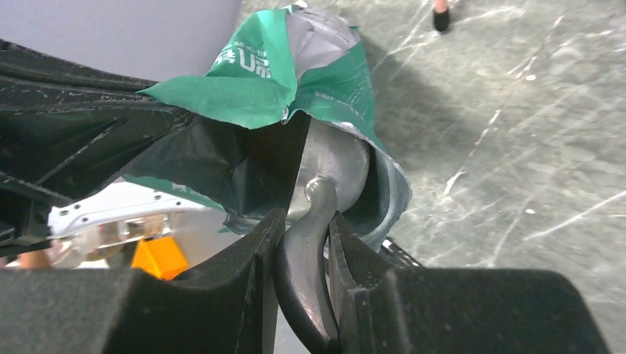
(1) what is distance of the spot at [17, 144] to the camera
Answer in m.
Solution: 0.139 metres
(2) what is distance of the spot at [266, 105] to the camera
Answer in m.
Solution: 0.157 metres
(3) what is distance of the spot at [33, 113] to the camera
Answer in m.
Solution: 0.132 metres
(4) what is distance of the spot at [483, 146] to the camera
Answer in m.
Solution: 0.369 metres
(5) what is distance of the spot at [96, 174] to the camera
Answer in m.
Solution: 0.164 metres
